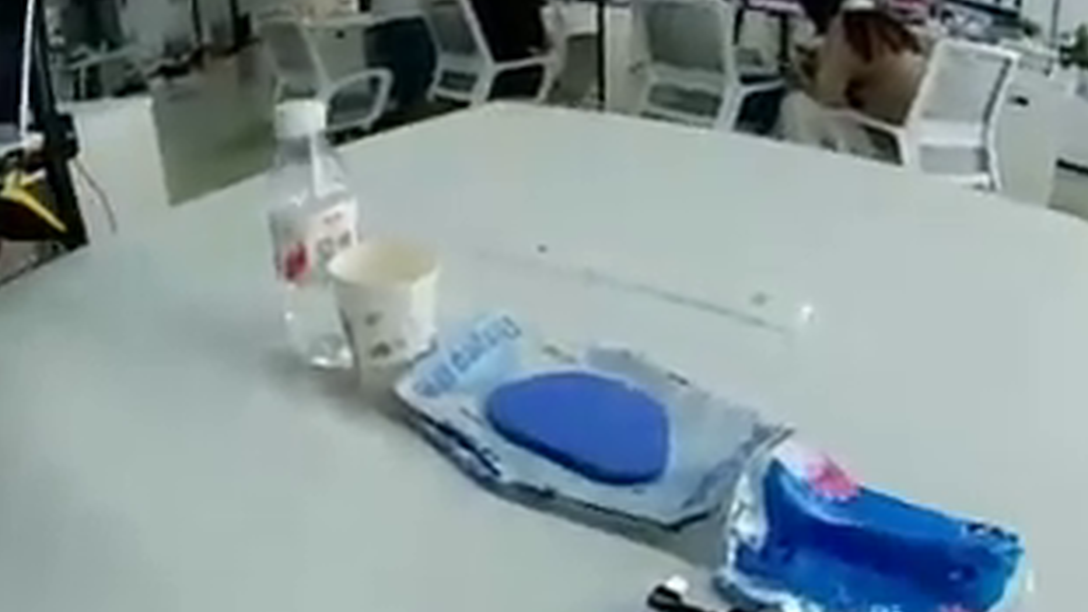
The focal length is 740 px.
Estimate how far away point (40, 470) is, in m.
0.41
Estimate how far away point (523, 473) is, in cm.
38.6
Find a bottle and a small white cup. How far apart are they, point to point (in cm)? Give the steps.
Bottle: pixel (313, 204), depth ≈ 43.3 cm
Small white cup: pixel (383, 281), depth ≈ 44.6 cm
Gap in the image plane ≈ 6.5 cm
Depth gap = 44.6 - 43.3 = 1.3 cm
Distance = √(gap in the image plane² + depth gap²) = √(6.5² + 1.3²) = 6.6 cm
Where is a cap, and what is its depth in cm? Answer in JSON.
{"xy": [299, 117], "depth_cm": 41.3}
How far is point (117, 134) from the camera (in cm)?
192.2
